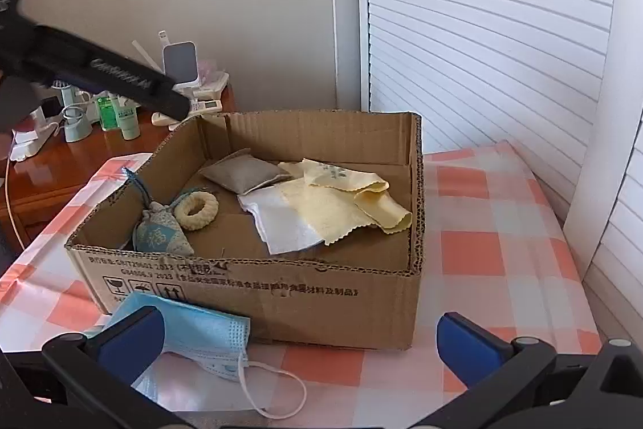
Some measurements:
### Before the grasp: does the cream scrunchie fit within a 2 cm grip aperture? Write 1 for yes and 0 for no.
0

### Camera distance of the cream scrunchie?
40 cm

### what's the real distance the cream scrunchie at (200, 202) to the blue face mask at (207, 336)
17 cm

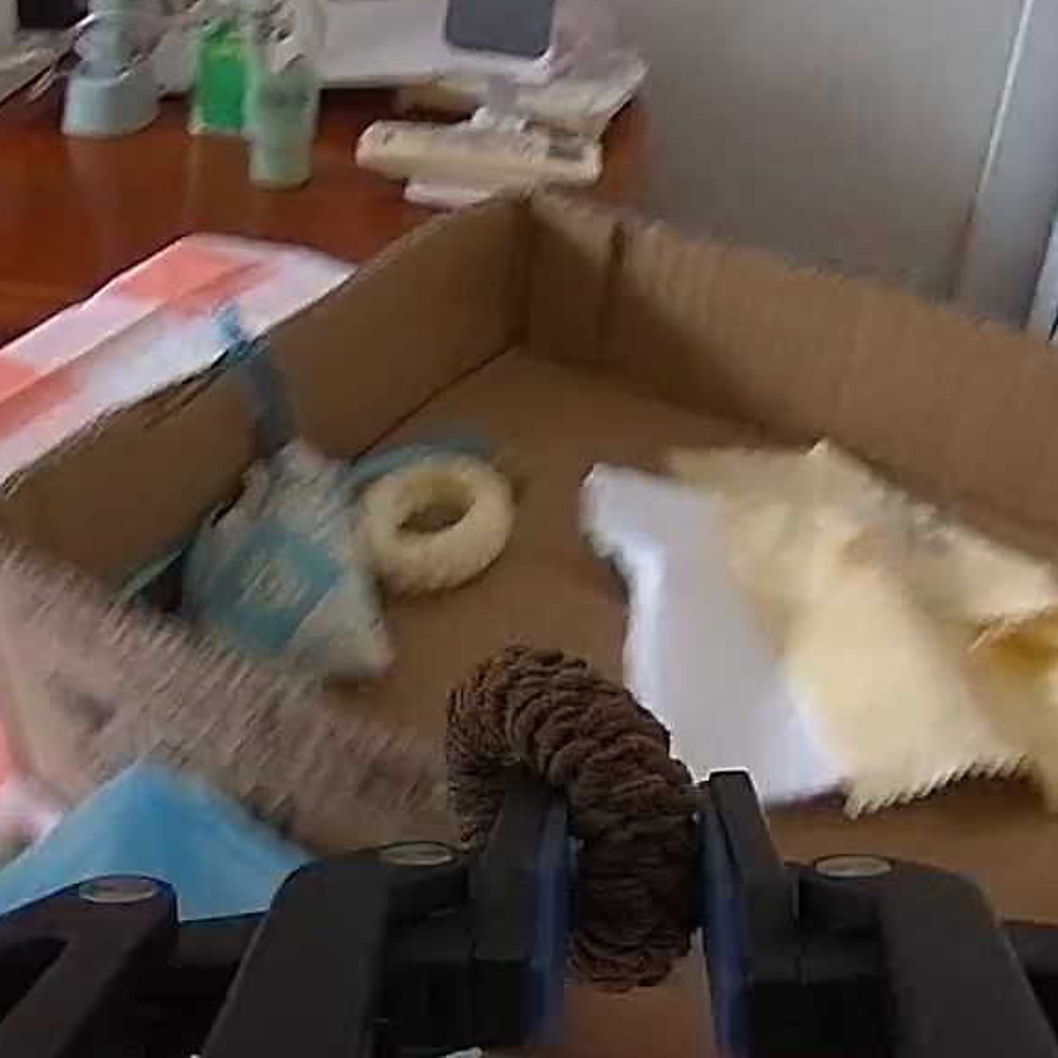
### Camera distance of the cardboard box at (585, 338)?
47 cm

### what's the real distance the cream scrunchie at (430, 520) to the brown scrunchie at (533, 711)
25 cm

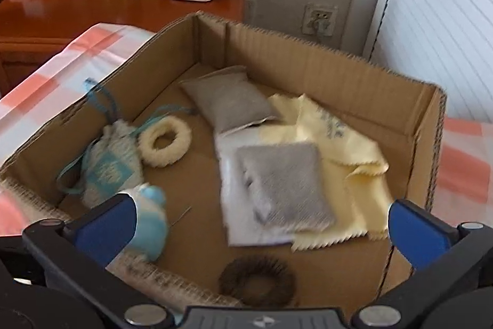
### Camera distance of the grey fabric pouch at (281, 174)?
28 cm

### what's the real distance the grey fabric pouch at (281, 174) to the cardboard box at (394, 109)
14 cm

